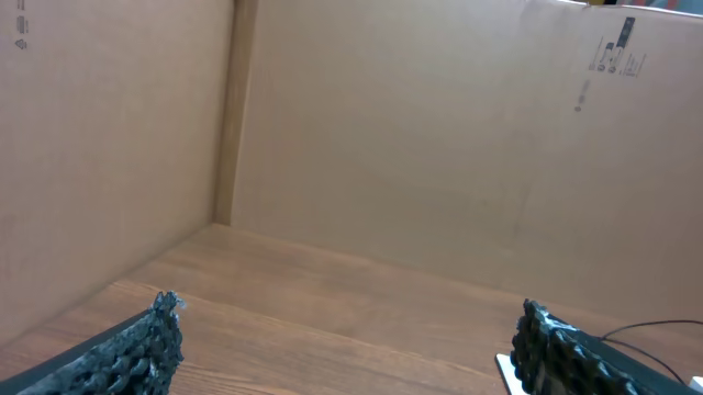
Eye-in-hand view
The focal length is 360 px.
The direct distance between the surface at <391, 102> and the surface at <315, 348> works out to 63.0 centimetres.
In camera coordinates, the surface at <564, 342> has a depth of 7.7 centimetres.
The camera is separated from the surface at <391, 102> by 94.8 centimetres.
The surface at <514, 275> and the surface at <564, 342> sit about 102.9 centimetres from each other.
